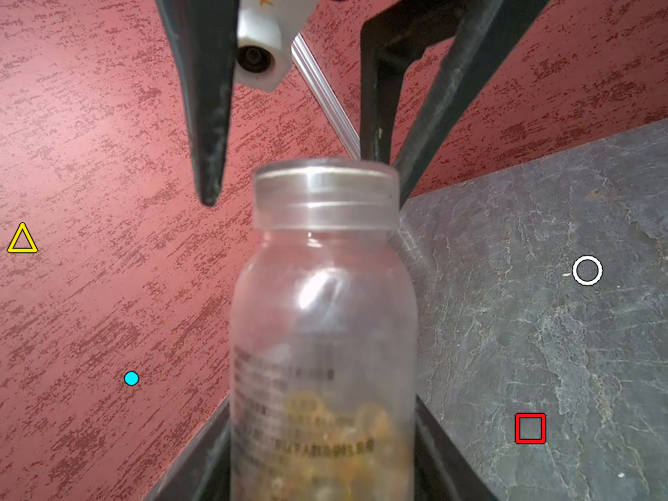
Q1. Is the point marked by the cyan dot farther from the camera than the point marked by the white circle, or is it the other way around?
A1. point marked by the cyan dot

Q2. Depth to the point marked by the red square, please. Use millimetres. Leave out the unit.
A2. 208

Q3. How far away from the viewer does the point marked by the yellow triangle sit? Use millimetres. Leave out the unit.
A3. 369

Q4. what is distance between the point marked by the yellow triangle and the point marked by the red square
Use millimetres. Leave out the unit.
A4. 606

